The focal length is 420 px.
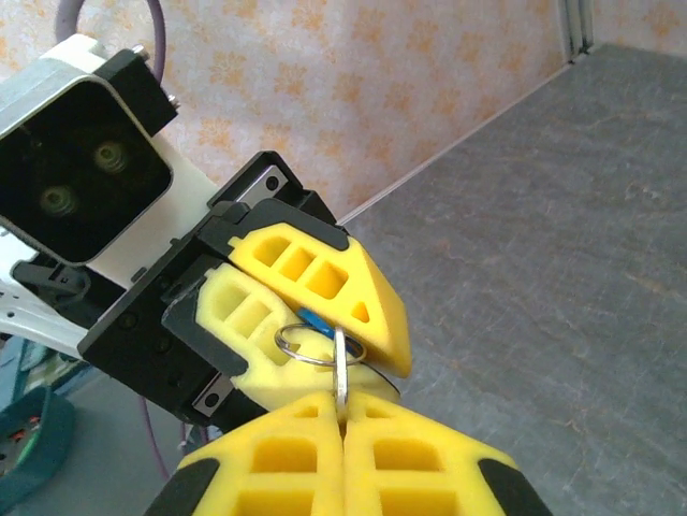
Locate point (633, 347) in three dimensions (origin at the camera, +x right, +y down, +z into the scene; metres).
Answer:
(0.265, 0.086, 0.384)

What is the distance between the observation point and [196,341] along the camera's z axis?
0.12 meters

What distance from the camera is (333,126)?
2.310 feet

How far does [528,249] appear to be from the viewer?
507mm

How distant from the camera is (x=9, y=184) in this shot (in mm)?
101

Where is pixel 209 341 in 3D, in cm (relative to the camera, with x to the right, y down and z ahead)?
(-3.8, 2.4, 11.7)

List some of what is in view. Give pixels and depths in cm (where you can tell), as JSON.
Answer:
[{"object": "ring", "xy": [306, 346]}, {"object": "key", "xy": [340, 371], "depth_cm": 8.9}]

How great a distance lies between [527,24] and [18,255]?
2.594 ft

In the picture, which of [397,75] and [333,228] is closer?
[333,228]

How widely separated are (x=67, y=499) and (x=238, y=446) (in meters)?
0.74

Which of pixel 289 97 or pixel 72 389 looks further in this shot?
pixel 72 389

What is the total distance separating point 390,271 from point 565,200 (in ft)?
0.80

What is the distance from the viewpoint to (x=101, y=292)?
24.4 centimetres

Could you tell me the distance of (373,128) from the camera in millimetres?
730

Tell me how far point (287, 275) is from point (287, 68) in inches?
23.02

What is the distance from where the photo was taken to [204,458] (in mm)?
65

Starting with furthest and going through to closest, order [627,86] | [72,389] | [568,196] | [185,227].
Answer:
[72,389] → [627,86] → [568,196] → [185,227]

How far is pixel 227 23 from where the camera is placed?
1.877ft
